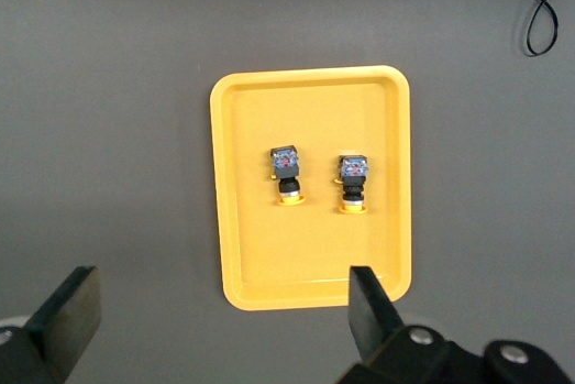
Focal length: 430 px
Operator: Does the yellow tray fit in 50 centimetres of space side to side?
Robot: yes
